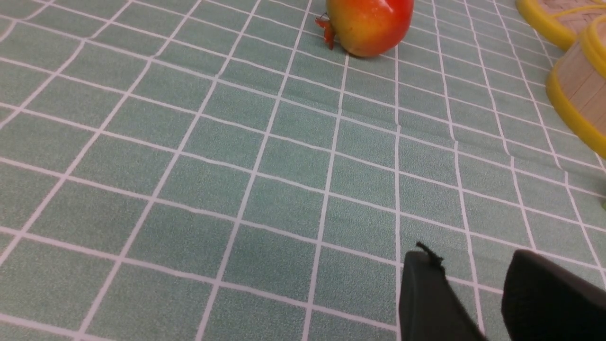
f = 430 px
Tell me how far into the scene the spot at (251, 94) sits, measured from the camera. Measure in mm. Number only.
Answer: 313
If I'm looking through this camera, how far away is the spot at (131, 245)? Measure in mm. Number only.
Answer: 212
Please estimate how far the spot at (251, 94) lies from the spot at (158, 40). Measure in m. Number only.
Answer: 0.086
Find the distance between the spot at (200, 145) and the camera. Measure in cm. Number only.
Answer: 26.7
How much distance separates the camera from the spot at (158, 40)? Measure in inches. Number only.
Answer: 12.9
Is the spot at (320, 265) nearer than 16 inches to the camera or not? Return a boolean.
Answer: true
